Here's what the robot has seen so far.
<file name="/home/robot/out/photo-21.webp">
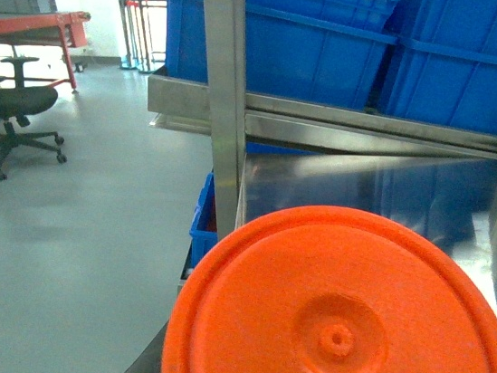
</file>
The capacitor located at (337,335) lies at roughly 68 mm from the camera.
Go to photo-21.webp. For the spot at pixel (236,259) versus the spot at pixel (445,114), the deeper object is the spot at pixel (445,114).
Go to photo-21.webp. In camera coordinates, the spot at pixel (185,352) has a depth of 66 mm.
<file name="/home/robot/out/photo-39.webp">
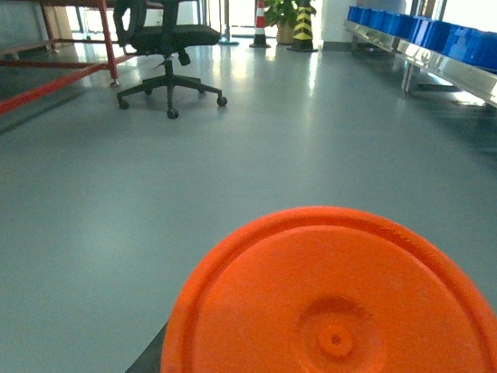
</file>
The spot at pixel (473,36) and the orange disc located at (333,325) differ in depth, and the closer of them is the orange disc located at (333,325).
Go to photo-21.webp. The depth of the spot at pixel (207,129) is 756 mm.
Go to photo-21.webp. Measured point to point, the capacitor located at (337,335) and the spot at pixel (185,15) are 754 mm apart.
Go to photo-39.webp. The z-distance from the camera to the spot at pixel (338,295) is 71 mm.
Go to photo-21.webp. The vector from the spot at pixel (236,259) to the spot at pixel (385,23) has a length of 799 mm.
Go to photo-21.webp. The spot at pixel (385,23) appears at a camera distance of 737 mm.
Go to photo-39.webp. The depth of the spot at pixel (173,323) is 70 mm.
